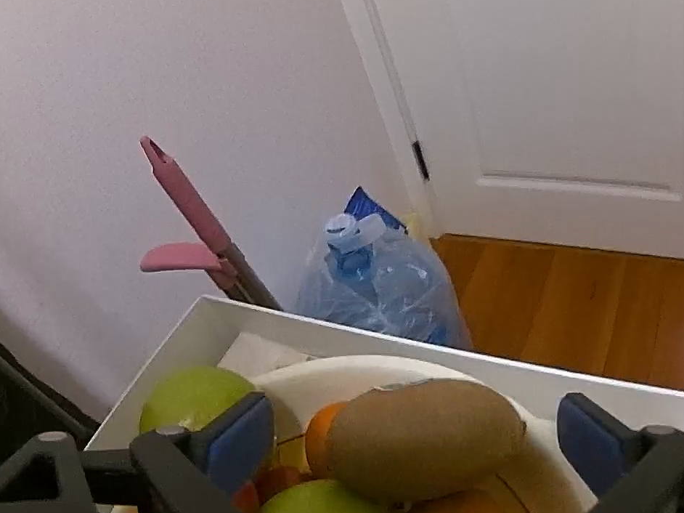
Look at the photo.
the kiwi @ column 418, row 441 measured length:
63 millimeters.
the kiwi @ column 418, row 441 z distance from camera:
155 millimeters.
